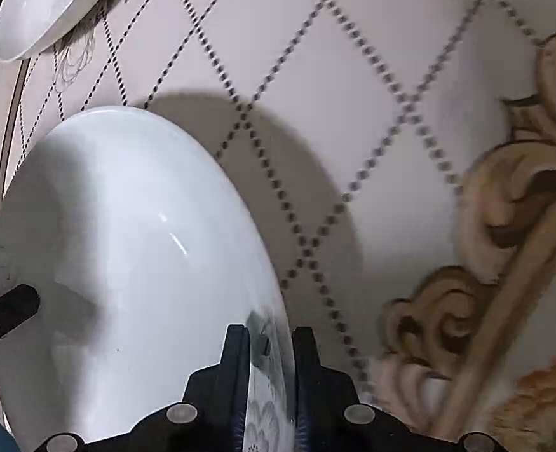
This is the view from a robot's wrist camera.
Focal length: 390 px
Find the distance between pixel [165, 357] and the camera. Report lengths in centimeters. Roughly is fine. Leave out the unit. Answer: 15
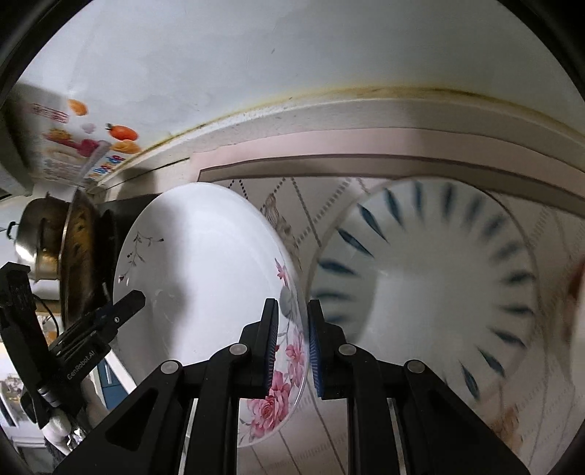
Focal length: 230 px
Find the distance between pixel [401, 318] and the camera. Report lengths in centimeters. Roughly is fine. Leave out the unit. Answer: 16
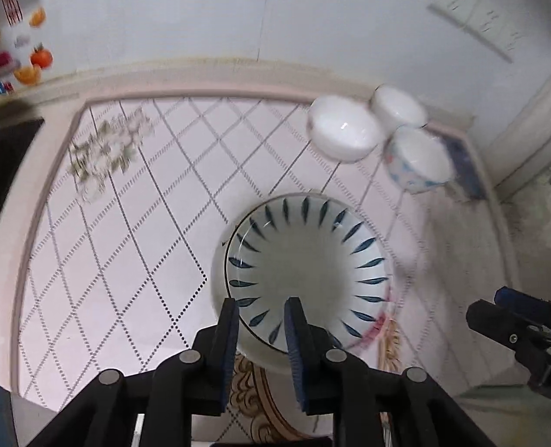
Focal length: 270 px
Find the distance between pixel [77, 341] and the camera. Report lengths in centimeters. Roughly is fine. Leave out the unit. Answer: 22
